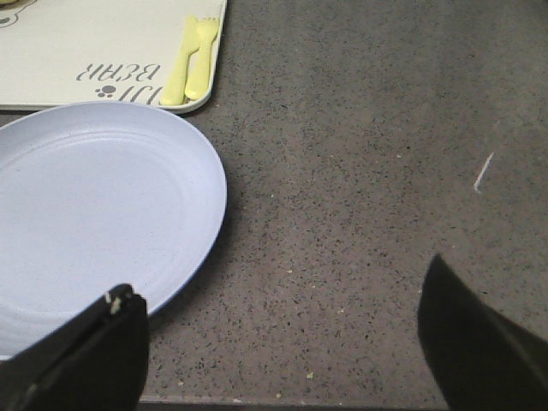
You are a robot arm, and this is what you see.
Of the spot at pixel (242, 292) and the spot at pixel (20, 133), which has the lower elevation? The spot at pixel (242, 292)
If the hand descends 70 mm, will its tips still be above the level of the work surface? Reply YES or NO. YES
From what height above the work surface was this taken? Roughly 274 mm
